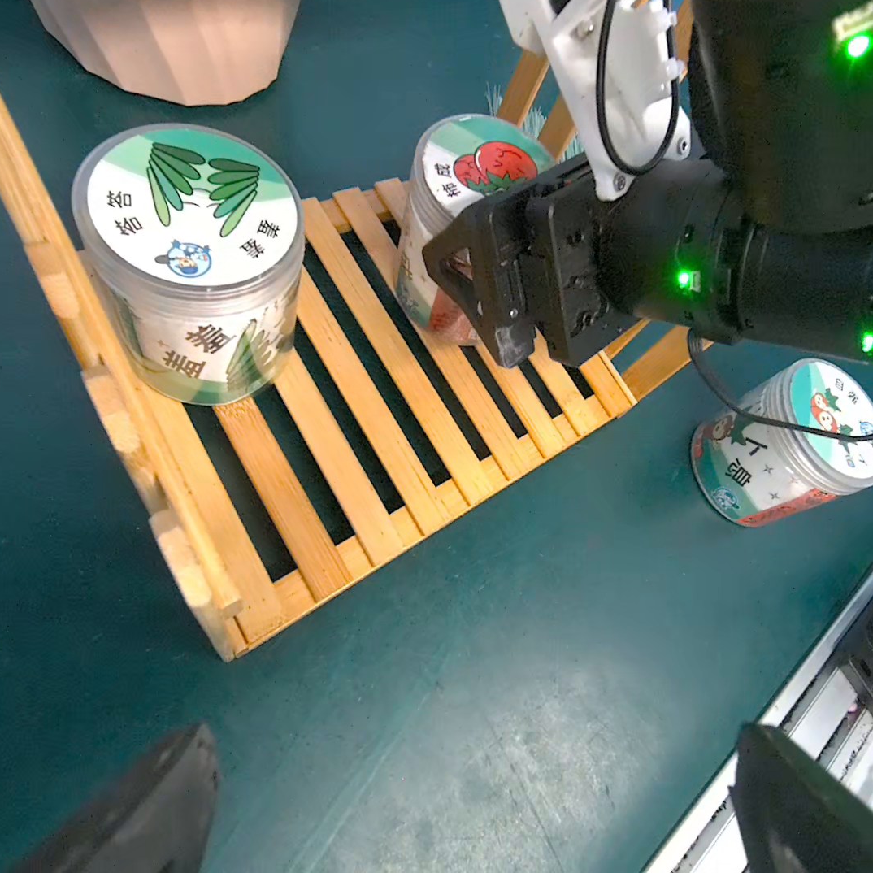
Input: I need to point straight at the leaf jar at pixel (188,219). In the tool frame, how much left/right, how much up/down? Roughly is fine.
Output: Left 0.11 meters / up 0.06 meters
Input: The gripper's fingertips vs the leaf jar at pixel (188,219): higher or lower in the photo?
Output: Lower
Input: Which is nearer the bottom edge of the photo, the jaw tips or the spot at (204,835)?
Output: The spot at (204,835)
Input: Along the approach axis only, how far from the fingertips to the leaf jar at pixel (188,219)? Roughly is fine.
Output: Approx. 0.16 meters
